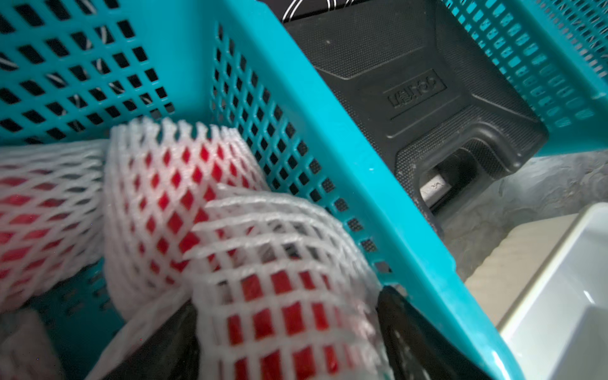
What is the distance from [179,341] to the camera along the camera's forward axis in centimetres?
6.5

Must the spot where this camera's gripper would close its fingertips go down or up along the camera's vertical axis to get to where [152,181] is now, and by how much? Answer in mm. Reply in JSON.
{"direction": "up", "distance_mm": 50}

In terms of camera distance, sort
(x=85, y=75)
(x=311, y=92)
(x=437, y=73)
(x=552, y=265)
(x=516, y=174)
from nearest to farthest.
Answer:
(x=311, y=92)
(x=85, y=75)
(x=552, y=265)
(x=437, y=73)
(x=516, y=174)

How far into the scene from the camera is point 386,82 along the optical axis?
165 mm

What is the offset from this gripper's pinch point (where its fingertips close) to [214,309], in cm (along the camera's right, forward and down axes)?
(-2.9, -2.3, -0.9)

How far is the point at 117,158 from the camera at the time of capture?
102 millimetres

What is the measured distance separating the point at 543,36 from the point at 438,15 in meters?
0.09

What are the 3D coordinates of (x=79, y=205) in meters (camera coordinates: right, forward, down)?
(-0.110, 0.106, 0.012)

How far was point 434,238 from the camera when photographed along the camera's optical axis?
0.09 m

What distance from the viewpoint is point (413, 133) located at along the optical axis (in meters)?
0.15

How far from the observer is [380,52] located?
0.570ft

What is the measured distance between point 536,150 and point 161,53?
11.62 inches

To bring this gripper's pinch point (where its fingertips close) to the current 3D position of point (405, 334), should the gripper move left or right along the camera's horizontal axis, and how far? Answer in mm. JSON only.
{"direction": "right", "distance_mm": 39}

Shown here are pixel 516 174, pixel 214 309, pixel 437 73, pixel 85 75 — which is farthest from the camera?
pixel 516 174

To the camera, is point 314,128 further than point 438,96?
No

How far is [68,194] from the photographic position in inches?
4.05

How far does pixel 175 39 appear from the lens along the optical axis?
0.13 meters

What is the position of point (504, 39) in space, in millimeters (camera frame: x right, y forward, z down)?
(207, 213, -132)

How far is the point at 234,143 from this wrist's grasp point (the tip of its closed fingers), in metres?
0.09

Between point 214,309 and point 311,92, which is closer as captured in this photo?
point 214,309

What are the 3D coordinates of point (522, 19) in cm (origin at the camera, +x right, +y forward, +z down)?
(21.3, 20.3, -14.4)

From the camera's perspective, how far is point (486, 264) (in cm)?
19.7

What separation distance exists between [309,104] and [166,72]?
0.361 feet

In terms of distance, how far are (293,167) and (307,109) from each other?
0.04 meters

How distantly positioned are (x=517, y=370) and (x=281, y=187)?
13.0 centimetres

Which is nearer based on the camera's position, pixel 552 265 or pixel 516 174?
pixel 552 265

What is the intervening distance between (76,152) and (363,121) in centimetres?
16.8
